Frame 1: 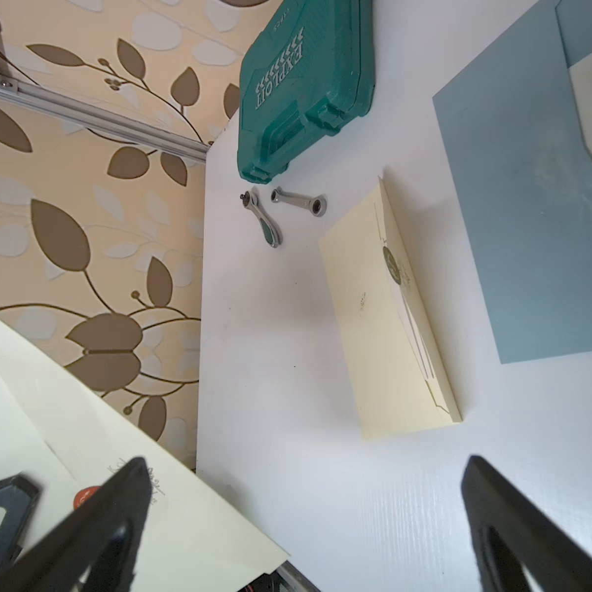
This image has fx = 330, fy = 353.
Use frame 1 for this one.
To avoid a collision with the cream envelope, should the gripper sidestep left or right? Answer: left
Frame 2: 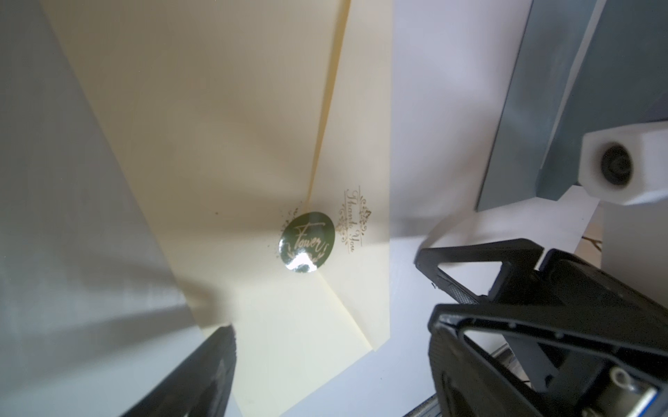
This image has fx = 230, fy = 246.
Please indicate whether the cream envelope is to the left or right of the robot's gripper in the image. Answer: left
